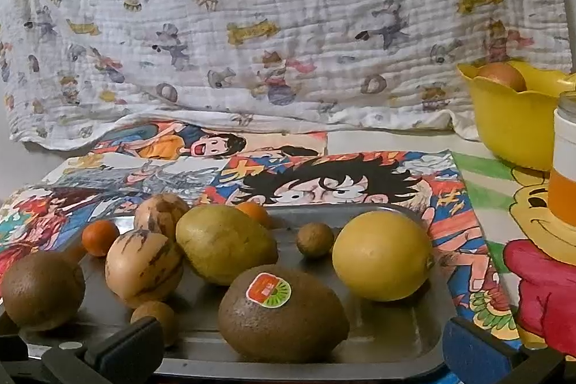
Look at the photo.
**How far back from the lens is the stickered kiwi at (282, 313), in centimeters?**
About 20.2 centimeters.

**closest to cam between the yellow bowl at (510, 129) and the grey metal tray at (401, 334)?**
The grey metal tray.

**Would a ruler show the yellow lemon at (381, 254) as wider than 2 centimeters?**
Yes.

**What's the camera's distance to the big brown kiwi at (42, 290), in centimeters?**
About 23.3 centimeters.

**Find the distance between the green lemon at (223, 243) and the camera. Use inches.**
About 10.7 inches.

